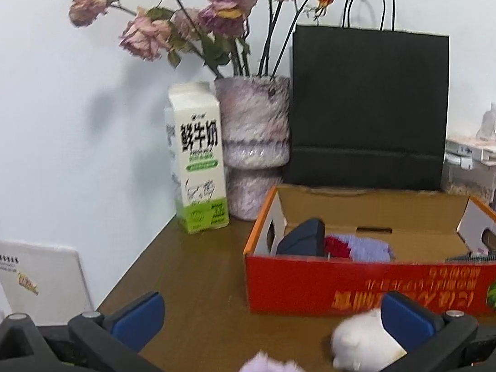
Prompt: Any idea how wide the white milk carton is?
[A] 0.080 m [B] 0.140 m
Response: A

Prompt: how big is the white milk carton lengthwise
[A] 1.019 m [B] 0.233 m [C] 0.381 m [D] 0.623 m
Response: B

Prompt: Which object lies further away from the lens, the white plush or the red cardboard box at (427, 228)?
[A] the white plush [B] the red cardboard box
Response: B

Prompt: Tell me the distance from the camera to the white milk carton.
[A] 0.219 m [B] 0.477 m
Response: B

